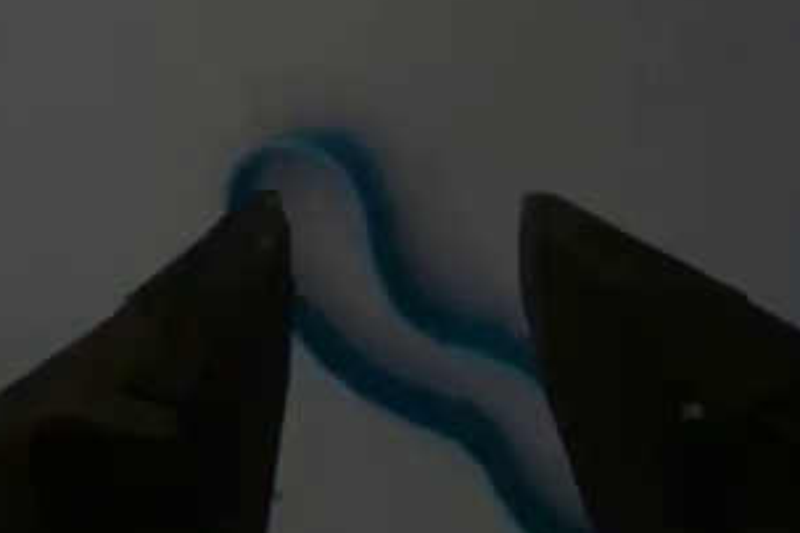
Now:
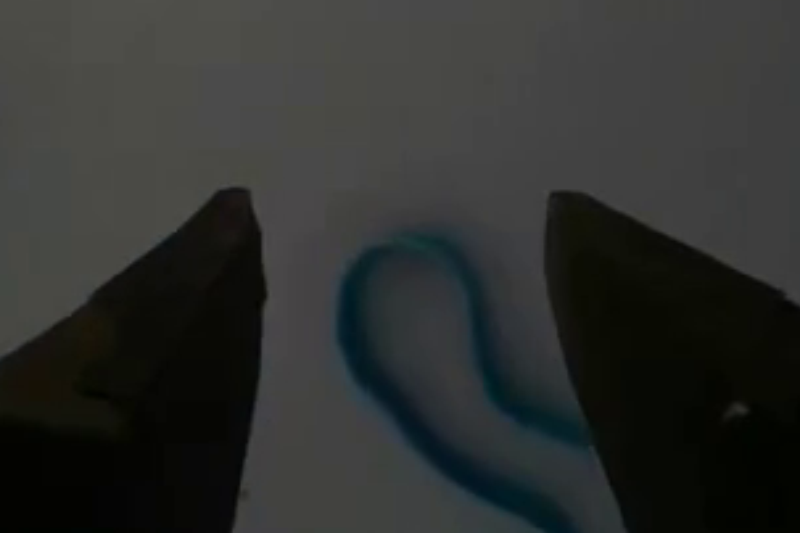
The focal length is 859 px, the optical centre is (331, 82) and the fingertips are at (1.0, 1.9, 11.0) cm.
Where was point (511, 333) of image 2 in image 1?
[415, 242]
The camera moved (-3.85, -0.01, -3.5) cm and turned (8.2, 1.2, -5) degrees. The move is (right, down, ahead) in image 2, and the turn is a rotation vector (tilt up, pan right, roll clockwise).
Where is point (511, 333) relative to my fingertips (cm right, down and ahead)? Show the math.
Same point in image 1: (415, 242)
Lens distortion: small
With the camera's turn undone = (415, 242) rotated by (-8.2, -1.2, 5) degrees = (379, 379)
Disparity in x = 379 − 511 = -132 px
Pixels from centre = 379 − 331 = 48 px
Depth = (focal length × move right − pixels from centre × move ahead) ÷ disparity = (859 × (-3.85) − 48 × (-3.5)) ÷ (-132) = (-3307.15 − (-168)) ÷ (-132) = -3139.15 ÷ (-132) = 23.8 cm
Right of the camera = (x − centre x) × depth ÷ focal length = (511 − 331) × 23.8 ÷ 859 = 5.0 cm
Down from the camera = (y − centre y) × depth ÷ focal length = (333 − 82) × 23.8 ÷ 859 = 7.0 cm
From the fingertips = (right, down, depth) − fingertips = (5.0, 7.0, 23.8) − (1.0, 1.9, 11.0) = (4.0, 5.1, 12.8) cm
Is that point where the fingertips would close? no
